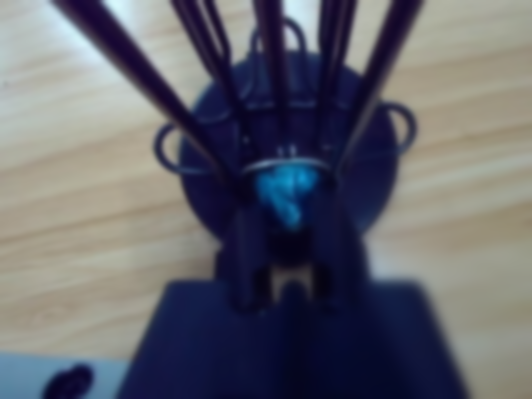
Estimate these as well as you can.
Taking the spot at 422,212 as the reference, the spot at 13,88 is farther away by 3.9cm.
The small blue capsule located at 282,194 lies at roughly 11.2cm from the camera.
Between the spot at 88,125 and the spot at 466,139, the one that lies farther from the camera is the spot at 88,125.
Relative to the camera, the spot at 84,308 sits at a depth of 15.5cm.
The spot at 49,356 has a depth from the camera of 15.4cm.
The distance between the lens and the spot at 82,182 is 16.7cm.
